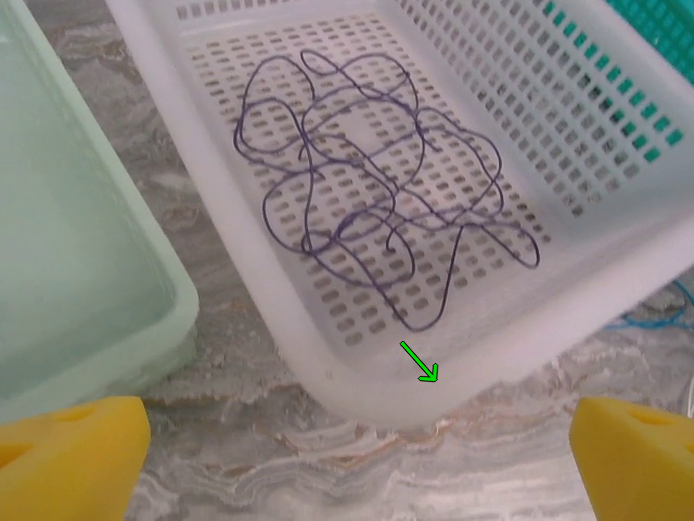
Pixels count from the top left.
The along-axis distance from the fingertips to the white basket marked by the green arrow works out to 3.9 centimetres.
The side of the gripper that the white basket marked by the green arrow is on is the right.
